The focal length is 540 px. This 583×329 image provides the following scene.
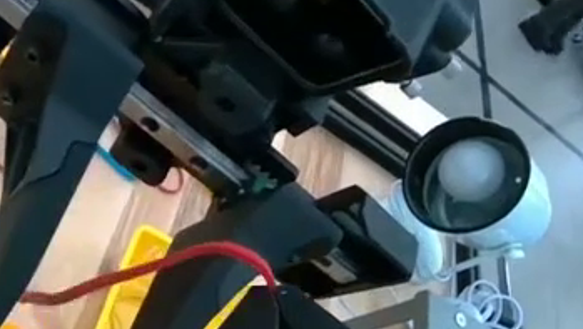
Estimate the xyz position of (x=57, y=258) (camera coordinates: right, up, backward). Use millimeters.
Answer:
(-168, -67, -369)

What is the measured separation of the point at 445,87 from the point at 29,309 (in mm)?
2860

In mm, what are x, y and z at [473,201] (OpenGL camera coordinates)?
(165, -36, -527)

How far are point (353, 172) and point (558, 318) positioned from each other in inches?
92.63

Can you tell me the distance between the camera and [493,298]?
0.584 meters

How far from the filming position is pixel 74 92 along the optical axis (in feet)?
0.436

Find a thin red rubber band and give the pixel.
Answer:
(226, 249)

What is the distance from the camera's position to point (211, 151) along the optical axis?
0.568 feet

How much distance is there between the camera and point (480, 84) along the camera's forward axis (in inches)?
129.31

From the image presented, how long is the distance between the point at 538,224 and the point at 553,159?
10.175ft

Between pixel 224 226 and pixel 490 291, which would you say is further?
pixel 490 291

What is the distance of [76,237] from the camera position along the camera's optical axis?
385 mm

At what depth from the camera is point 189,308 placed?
143 millimetres

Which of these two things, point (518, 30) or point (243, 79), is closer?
point (243, 79)

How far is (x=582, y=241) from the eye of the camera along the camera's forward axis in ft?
10.194

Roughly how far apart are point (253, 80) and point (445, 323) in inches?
10.17

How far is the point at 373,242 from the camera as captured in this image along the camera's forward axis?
0.600 feet

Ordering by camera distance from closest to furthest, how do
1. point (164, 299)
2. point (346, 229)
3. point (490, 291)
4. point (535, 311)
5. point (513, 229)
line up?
point (164, 299) → point (346, 229) → point (513, 229) → point (490, 291) → point (535, 311)
